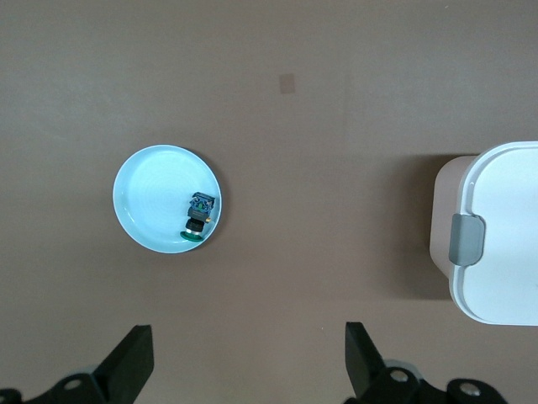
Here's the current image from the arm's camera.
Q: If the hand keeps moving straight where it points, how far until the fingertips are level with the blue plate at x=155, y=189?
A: 401 millimeters ahead.
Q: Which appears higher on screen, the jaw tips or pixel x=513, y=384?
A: In the photo, the jaw tips appear higher than pixel x=513, y=384.
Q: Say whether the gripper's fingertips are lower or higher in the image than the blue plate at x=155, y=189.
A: The gripper's fingertips are lower in the image.
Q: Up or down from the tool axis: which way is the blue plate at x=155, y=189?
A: You'd move up.
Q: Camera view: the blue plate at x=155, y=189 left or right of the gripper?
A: Should be left.
